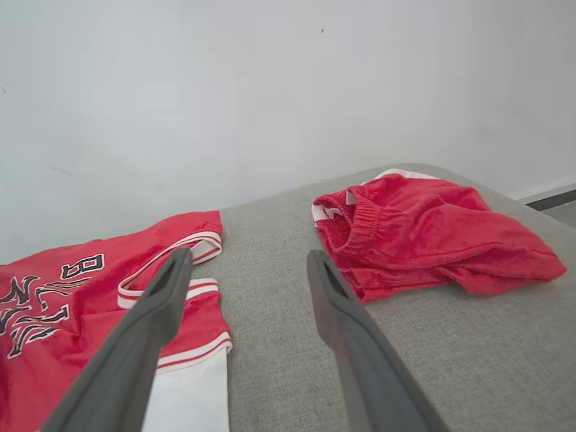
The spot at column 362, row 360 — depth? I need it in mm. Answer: 69 mm
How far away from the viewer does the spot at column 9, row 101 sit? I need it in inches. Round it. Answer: 18 in
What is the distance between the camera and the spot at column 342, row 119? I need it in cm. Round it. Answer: 61 cm
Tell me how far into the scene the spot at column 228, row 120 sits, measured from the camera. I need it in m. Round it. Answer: 0.56 m
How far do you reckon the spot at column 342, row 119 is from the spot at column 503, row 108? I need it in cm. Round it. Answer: 35 cm
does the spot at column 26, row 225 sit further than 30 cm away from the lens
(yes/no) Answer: yes
